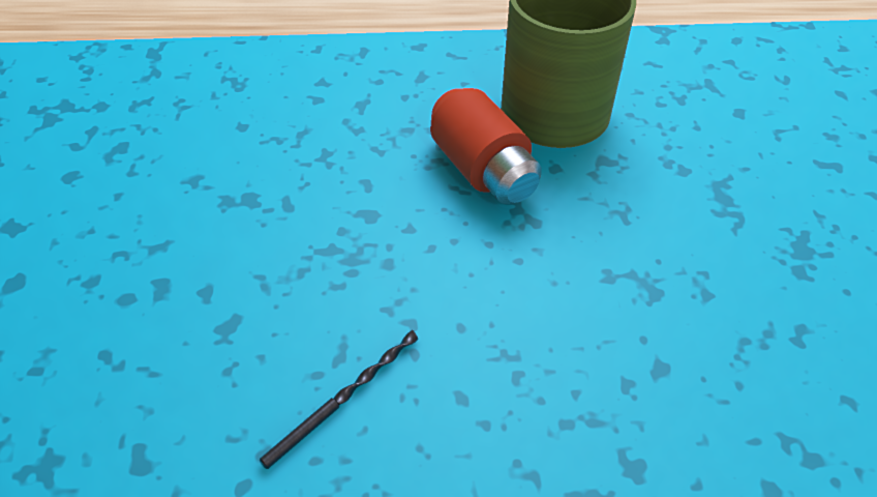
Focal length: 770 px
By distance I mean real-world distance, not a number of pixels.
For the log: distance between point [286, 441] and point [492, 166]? 11.3 cm.
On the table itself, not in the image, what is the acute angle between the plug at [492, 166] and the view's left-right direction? 60 deg.
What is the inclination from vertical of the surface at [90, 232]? 90 deg.
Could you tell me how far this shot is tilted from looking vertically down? 41 deg.
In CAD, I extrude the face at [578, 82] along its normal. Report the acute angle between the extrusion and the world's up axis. 90 deg.
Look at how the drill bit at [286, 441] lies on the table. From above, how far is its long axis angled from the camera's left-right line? 46 deg.
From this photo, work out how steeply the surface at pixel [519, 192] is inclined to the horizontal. 90 deg.
